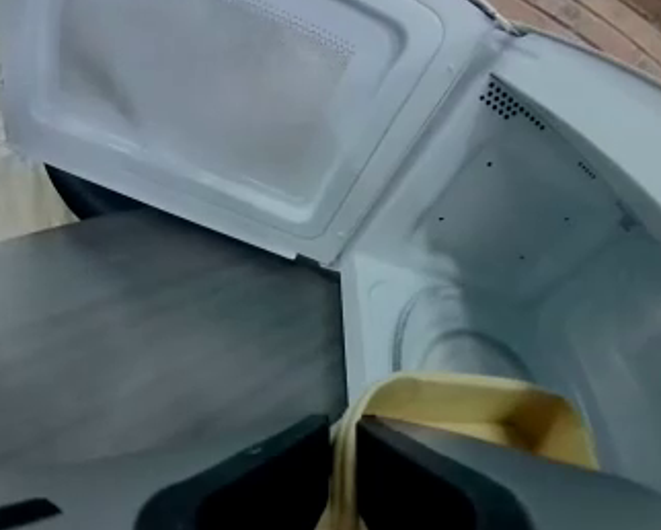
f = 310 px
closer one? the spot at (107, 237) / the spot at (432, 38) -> The spot at (432, 38)
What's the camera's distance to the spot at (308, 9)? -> 146 mm
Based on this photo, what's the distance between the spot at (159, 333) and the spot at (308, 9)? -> 222 mm
